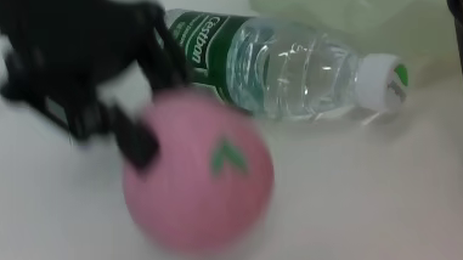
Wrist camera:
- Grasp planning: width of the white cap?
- 29 mm
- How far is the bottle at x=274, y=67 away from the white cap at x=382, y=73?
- 65 mm
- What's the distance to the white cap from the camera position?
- 403 mm
